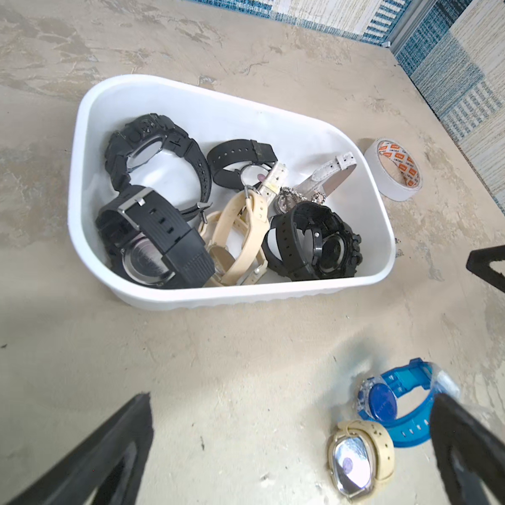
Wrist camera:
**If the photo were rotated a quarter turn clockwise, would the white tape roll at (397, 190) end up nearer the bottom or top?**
bottom

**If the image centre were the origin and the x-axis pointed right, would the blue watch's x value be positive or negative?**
positive

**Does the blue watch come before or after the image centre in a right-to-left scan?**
before

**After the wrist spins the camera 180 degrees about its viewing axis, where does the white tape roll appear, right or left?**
left

